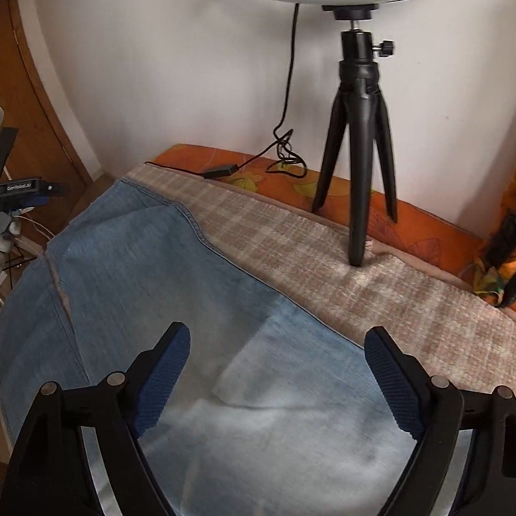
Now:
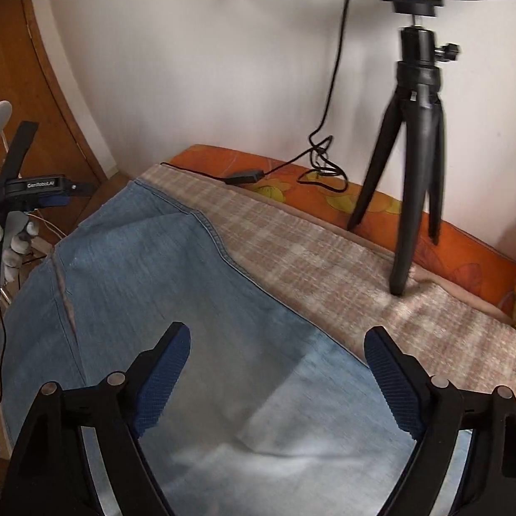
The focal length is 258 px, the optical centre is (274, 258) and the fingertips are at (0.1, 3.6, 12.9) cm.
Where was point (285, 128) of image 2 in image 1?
[256, 125]
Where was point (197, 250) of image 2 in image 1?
[179, 236]
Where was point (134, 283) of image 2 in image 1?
[122, 268]
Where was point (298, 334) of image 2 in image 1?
[265, 300]
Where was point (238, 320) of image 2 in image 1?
[213, 292]
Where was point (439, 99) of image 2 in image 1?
[379, 90]
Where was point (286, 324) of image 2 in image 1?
[254, 292]
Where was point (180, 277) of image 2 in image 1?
[163, 259]
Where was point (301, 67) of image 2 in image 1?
[266, 71]
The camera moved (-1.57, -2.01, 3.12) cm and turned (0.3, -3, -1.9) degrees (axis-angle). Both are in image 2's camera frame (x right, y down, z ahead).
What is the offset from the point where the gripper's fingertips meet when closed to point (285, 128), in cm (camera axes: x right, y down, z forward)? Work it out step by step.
Same point in image 1: (256, 125)
Lens distortion: too large to triangulate
Depth by eye ≈ 29.9 cm
Right of the camera ≈ 1.4 cm
Down from the camera ≈ -16.6 cm
From the fingertips = (right, down, depth) − fingertips = (1.4, -16.6, 29.9) − (0.1, 3.6, 12.9) = (1.3, -20.2, 17.0) cm
Between the fingers? no
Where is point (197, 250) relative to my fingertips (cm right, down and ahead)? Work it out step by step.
Same point in image 1: (179, 236)
Lens distortion: too large to triangulate
Depth by eye ≈ 25.3 cm
Right of the camera ≈ -7.7 cm
Down from the camera ≈ -0.8 cm
From the fingertips = (right, down, depth) − fingertips = (-7.7, -0.8, 25.3) − (0.1, 3.6, 12.9) = (-7.8, -4.4, 12.4) cm
Between the fingers? no
